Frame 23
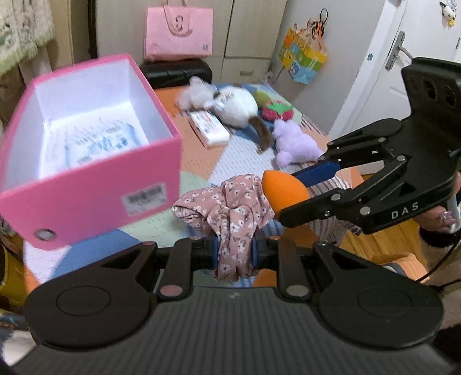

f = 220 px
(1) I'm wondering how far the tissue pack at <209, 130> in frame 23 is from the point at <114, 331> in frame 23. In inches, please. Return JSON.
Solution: {"value_in": 13.0}
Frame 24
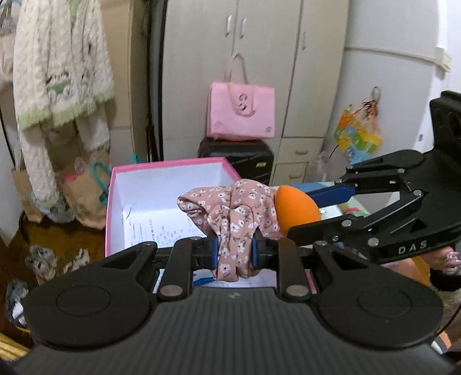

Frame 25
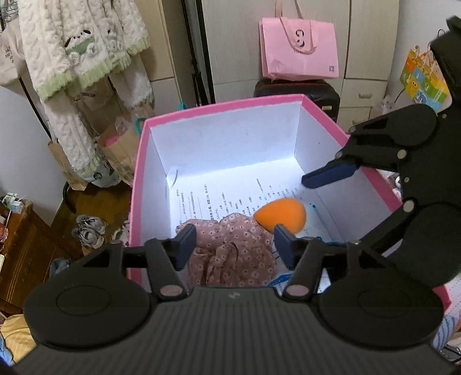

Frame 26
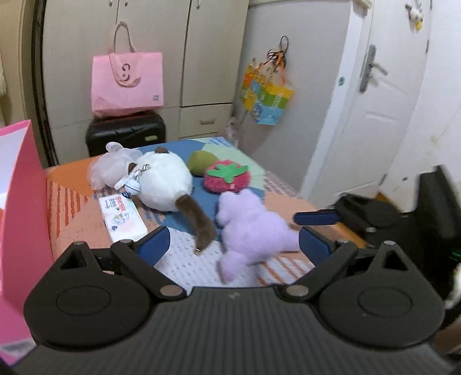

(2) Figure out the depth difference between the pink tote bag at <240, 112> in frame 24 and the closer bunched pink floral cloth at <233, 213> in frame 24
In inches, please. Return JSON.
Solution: {"value_in": 33.0}
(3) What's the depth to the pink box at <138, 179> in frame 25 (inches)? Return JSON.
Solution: {"value_in": 6.9}
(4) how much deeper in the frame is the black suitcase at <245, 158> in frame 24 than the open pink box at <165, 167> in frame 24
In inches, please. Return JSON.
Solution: {"value_in": 24.6}
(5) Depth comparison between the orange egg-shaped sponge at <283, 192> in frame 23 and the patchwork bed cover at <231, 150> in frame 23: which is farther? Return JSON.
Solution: {"value": "patchwork bed cover"}
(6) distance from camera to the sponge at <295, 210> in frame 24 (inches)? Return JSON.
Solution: {"value_in": 6.1}
